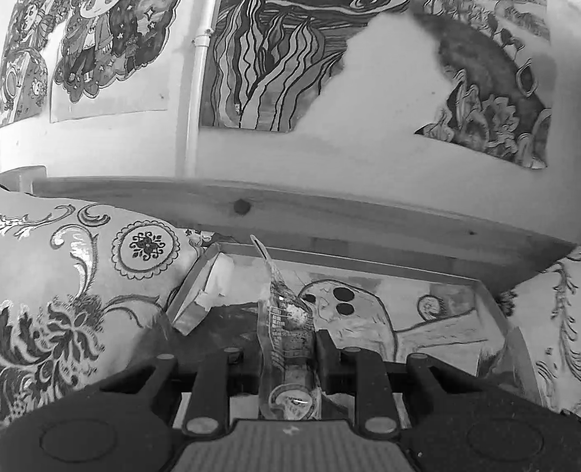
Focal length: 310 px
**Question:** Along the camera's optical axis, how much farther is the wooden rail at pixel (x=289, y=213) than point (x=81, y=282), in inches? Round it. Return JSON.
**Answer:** {"result_in": 5}

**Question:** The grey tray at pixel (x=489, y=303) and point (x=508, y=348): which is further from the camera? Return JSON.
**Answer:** {"result": "grey tray at pixel (x=489, y=303)"}

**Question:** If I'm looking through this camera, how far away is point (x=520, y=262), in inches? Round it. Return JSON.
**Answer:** {"result_in": 13}

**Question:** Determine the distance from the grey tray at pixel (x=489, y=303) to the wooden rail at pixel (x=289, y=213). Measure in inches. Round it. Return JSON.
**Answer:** {"result_in": 11}

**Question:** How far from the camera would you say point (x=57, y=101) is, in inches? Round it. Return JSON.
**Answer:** {"result_in": 15}

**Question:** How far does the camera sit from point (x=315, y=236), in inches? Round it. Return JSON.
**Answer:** {"result_in": 14}

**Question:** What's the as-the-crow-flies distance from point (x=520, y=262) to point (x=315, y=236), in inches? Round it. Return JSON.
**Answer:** {"result_in": 12}

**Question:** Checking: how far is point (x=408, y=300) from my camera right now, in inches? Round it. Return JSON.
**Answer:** {"result_in": 14}

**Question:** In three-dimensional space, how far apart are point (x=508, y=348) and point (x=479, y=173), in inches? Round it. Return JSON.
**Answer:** {"result_in": 13}

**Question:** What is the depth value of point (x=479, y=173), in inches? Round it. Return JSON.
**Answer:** {"result_in": 15}

